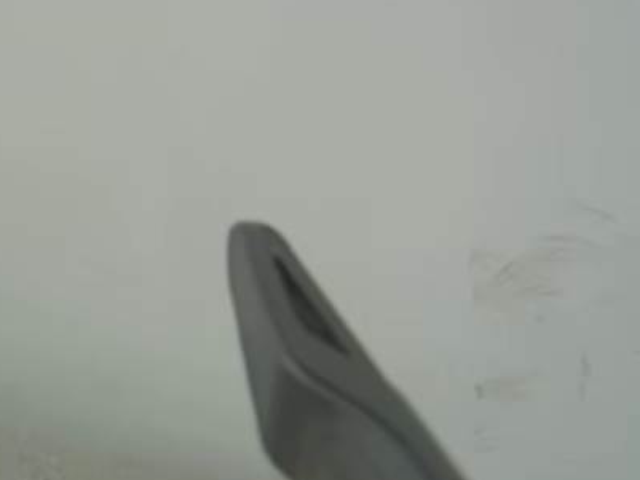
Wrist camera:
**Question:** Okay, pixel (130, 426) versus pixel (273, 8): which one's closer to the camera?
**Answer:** pixel (273, 8)

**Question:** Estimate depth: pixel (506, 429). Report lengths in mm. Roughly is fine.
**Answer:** 662 mm

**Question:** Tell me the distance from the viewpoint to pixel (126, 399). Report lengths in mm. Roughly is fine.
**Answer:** 593 mm

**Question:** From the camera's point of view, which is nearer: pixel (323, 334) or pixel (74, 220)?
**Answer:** pixel (323, 334)

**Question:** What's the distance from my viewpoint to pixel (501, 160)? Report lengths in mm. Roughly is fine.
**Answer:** 583 mm

